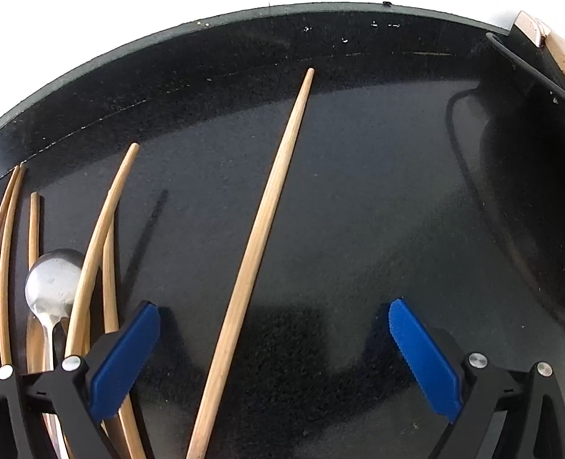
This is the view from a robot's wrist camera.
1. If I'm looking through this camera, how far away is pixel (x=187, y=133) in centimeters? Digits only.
16.2
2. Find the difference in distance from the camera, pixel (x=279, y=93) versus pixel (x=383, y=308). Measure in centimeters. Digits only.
4.9
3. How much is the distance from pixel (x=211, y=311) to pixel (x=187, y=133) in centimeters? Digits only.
10.9
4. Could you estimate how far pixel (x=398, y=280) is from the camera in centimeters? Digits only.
13.7
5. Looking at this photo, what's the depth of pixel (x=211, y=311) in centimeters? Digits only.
12.5
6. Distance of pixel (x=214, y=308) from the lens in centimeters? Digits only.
12.5
